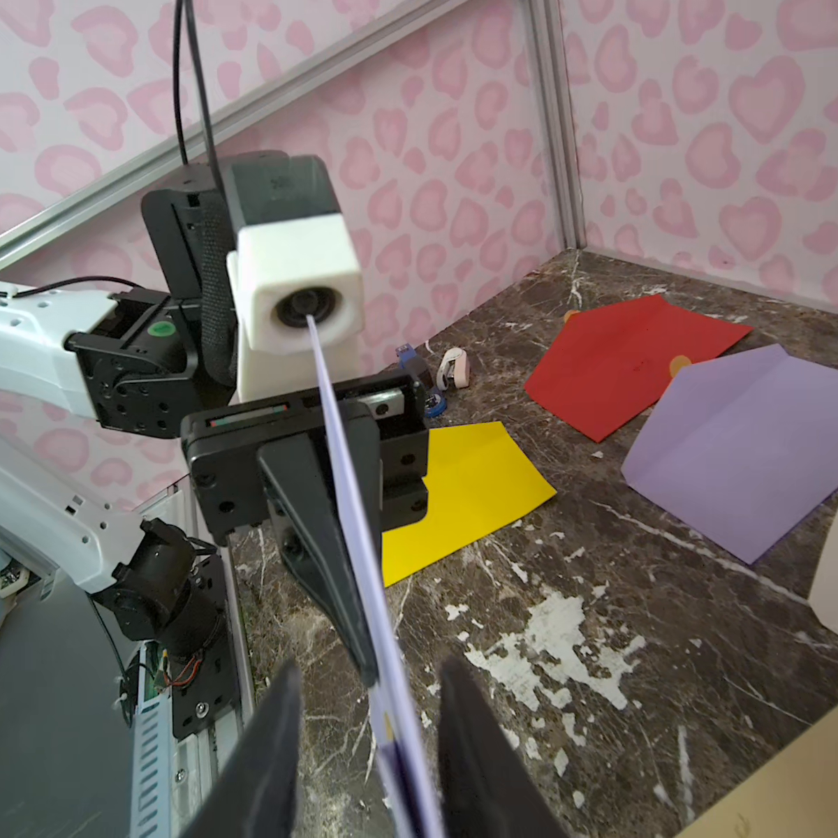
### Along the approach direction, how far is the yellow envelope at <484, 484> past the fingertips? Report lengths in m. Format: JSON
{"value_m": 0.378}

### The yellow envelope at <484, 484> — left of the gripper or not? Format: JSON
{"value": false}

